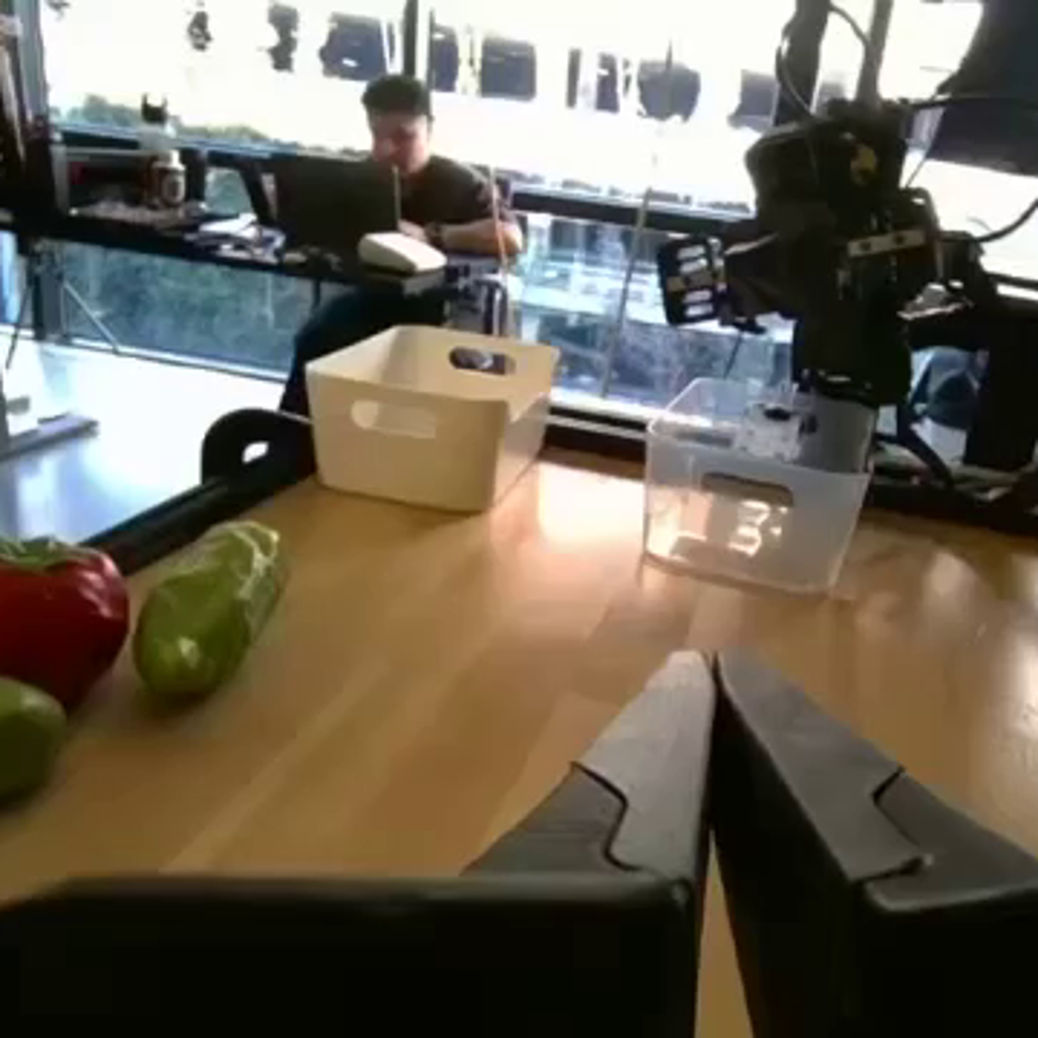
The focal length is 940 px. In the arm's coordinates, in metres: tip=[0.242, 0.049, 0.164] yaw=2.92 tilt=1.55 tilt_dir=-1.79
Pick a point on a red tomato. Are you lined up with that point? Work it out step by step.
Red tomato: at (33, 592)
Going straight down, the gripper lands: below the picture
Error right in the picture ≈ -0.226 m
Error up in the picture ≈ 0.224 m
Picture right, in the arm's axes = (cos(yaw), sin(yaw)) = (cos(2.92), sin(2.92)) = (-0.976, 0.220)
Picture up, in the arm's axes = (-sin(yaw), cos(yaw)) = (-0.220, -0.976)
Move = error right × picture right + error up × picture up = -0.226 × (-0.976, 0.220) + 0.224 × (-0.220, -0.976) = (0.171, -0.268) m
Goal = tip + move = (0.242, 0.049) + (0.171, -0.268) = (0.413, -0.219) m
Length of the move = √(0.171² + (-0.268)²) = 0.318 m
Lined up (within 0.02 m)? 0.318 ≥ 0.02, so no
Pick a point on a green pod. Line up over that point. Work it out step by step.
Green pod: at (211, 601)
Going straight down, the gripper lands: below the picture
Error right in the picture ≈ -0.174 m
Error up in the picture ≈ 0.262 m
Picture right, in the arm's axes = (cos(yaw), sin(yaw)) = (cos(2.92), sin(2.92)) = (-0.976, 0.220)
Picture up, in the arm's axes = (-sin(yaw), cos(yaw)) = (-0.220, -0.976)
Move = error right × picture right + error up × picture up = -0.174 × (-0.976, 0.220) + 0.262 × (-0.220, -0.976) = (0.112, -0.294) m
Goal = tip + move = (0.242, 0.049) + (0.112, -0.294) = (0.354, -0.245) m
Length of the move = √(0.112² + (-0.294)²) = 0.315 m
Lined up before moving (within 0.02 m)? 0.315 ≥ 0.02, so no
